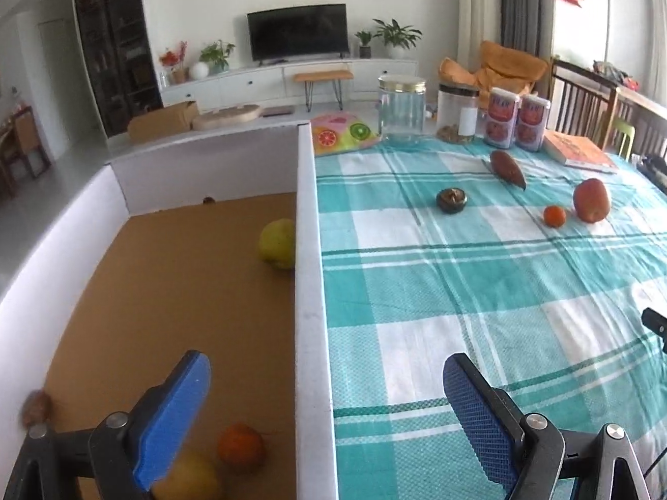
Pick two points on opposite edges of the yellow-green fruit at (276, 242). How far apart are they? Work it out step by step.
Real size ≈ 4.8 cm
Opposite edges: (276, 220), (276, 269)
Size in the image = 269 - 220 = 49 px
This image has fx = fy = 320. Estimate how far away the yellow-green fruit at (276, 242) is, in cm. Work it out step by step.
Distance from the camera = focal length × real size / size in the image = 320 × 4.8 / 49 = 31.3 cm
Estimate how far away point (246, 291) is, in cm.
29.5
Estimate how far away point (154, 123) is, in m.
2.22
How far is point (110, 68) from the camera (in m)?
2.04
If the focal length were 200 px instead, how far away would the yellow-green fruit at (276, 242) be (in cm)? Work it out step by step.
Distance from the camera = focal length × real size / size in the image = 200 × 4.8 / 49 = 19.6 cm
